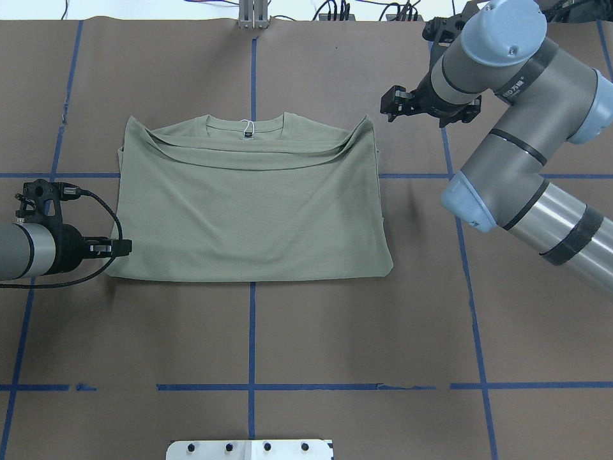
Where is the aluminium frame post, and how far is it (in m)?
(253, 14), 0.991 m
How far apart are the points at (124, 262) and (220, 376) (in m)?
0.27
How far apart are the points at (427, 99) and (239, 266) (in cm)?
41.4
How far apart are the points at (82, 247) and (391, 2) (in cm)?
102.5
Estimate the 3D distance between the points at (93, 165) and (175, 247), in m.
0.25
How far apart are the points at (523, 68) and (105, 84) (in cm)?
80.6
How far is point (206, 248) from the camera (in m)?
0.83
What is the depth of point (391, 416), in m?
0.74
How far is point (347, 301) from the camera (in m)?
0.82
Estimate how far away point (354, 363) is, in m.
0.78
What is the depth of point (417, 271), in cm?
82.9
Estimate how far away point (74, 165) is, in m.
0.90
